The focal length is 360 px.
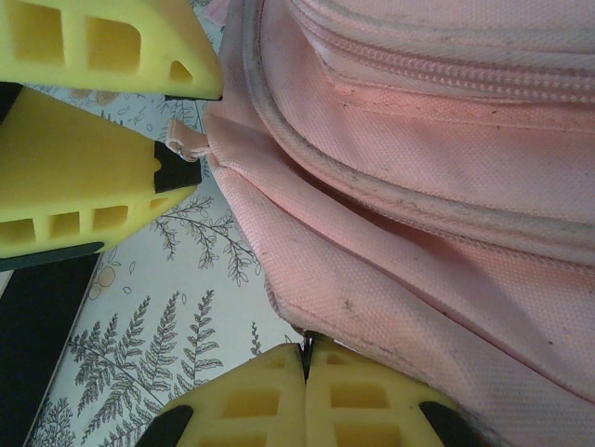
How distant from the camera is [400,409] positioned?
6.2 centimetres

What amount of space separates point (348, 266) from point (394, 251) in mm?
13

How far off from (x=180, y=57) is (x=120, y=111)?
21.5cm

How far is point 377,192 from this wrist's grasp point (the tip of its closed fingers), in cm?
4.8

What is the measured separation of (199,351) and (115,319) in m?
0.057

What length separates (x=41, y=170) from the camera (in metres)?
0.096

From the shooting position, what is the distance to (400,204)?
0.314 ft

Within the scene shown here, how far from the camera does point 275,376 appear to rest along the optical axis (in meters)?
0.073

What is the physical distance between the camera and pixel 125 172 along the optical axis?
107 mm

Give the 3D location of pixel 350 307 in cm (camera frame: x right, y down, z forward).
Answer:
(1.1, 1.9, 8.0)

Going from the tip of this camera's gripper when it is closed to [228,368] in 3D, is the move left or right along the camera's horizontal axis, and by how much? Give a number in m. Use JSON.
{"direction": "left", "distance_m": 0.031}

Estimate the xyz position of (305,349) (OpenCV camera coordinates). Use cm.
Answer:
(0.1, 3.0, 8.5)

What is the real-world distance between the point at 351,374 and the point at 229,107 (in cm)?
9.0

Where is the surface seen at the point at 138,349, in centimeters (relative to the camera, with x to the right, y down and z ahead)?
(-7.6, 5.9, 17.0)

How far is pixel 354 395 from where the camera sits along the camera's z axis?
0.070m

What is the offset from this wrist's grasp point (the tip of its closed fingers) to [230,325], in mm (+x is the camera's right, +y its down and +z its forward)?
(-31, 8, 63)

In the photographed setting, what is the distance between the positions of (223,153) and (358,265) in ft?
0.183

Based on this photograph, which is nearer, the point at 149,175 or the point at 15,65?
the point at 15,65

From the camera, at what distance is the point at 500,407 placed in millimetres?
69

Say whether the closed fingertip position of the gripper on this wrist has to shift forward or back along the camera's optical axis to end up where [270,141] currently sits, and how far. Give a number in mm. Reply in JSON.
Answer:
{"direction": "forward", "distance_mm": 24}

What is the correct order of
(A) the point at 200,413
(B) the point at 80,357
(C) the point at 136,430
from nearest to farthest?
(A) the point at 200,413 < (C) the point at 136,430 < (B) the point at 80,357

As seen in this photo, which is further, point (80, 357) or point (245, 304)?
point (80, 357)

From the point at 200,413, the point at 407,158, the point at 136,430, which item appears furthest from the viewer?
the point at 136,430

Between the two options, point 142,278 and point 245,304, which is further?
point 142,278

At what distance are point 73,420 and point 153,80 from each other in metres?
0.170

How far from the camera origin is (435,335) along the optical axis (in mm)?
72

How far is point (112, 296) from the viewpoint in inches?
7.49
